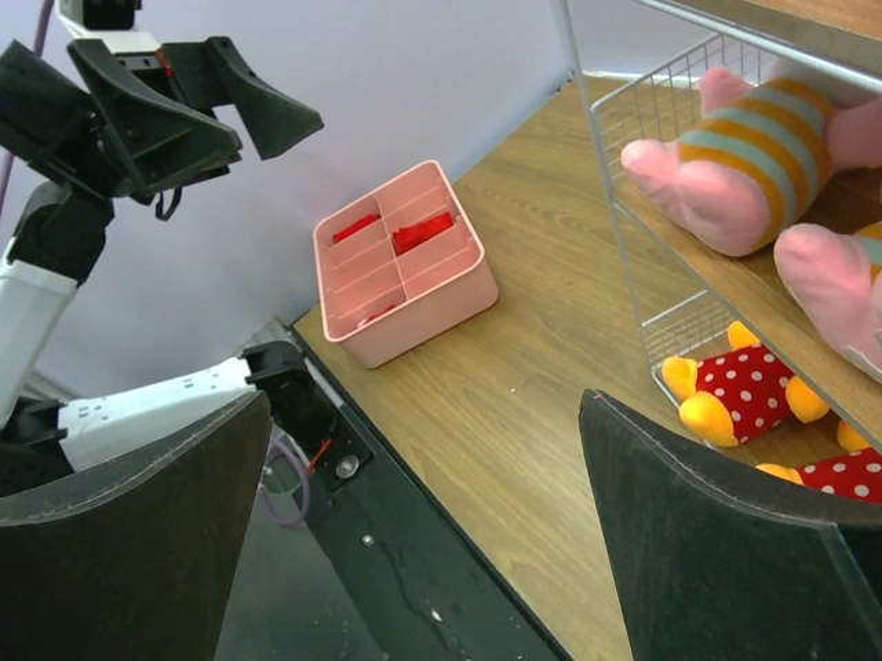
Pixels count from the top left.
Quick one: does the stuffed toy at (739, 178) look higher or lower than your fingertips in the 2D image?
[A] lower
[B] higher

B

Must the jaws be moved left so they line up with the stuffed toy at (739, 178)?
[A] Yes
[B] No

B

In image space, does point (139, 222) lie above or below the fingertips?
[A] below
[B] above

B

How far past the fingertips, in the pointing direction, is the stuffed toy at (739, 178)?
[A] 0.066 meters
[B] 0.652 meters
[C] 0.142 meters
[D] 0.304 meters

C

